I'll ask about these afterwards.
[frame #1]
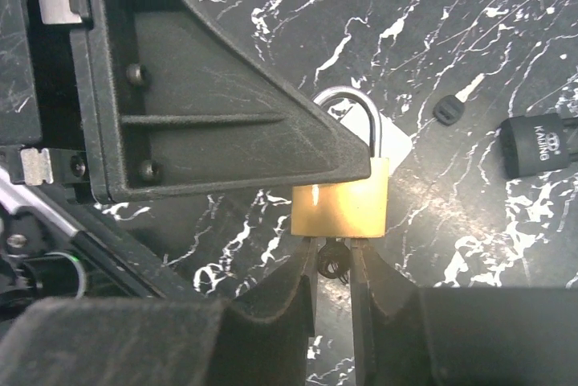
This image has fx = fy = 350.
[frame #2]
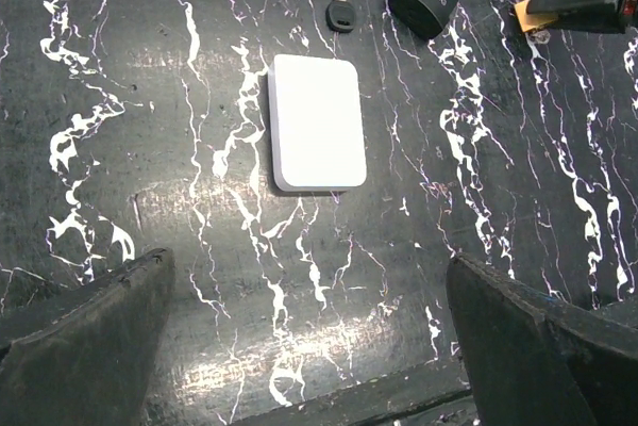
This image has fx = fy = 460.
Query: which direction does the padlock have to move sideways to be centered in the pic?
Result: Left.
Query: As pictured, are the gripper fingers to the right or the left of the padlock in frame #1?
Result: Left.
